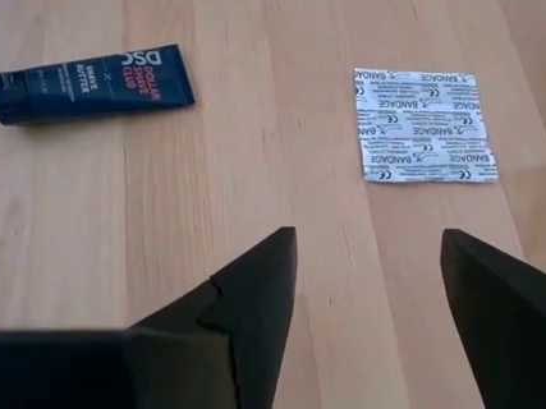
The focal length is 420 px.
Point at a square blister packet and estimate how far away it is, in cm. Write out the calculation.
Position in the image: (425, 125)
Edge pixels: (357, 125), (485, 125)
Size in the image = 485 − 357 = 128 px
Physical size ≈ 9.0 cm
Depth = focal length × physical size ÷ size in the image = 420 × 9.0 ÷ 128 = 29.5 cm
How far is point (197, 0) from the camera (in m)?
0.29
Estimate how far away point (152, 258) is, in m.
0.23
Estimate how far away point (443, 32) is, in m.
0.31
